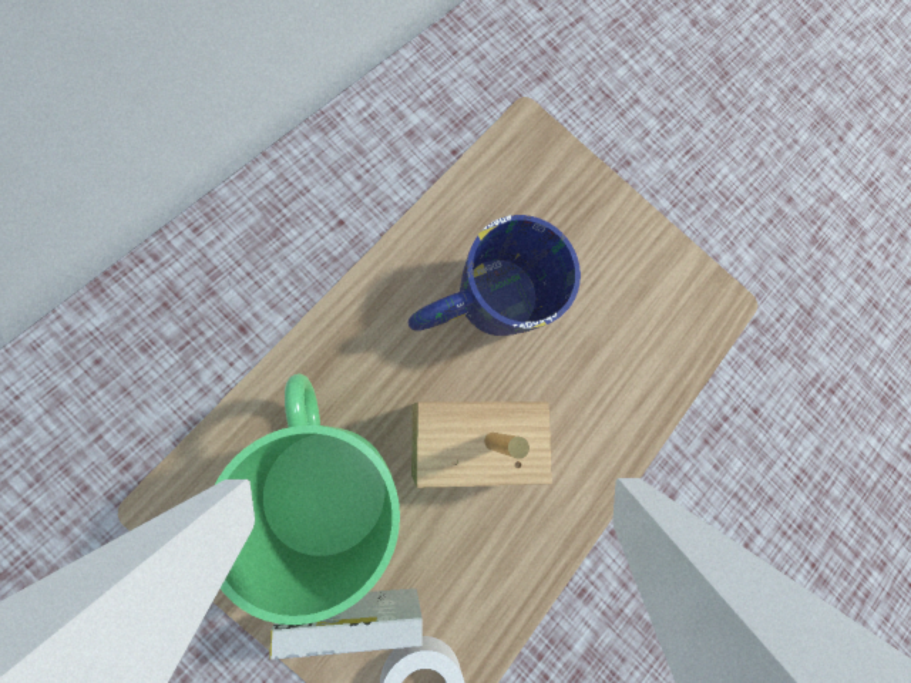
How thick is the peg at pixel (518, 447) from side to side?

11 mm

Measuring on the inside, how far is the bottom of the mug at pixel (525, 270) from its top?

61 mm

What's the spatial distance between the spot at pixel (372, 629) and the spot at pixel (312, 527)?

74 mm

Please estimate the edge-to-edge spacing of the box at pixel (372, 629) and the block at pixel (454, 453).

71 mm

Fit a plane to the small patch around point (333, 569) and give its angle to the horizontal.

87°

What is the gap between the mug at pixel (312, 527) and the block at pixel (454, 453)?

12 mm

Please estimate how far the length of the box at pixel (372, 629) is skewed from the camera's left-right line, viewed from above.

1°

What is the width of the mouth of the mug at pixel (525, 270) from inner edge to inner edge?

64 mm

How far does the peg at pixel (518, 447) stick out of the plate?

53 mm

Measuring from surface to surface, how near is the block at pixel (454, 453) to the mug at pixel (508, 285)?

44 mm

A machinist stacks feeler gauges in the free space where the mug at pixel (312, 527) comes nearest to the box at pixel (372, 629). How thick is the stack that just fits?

18 mm

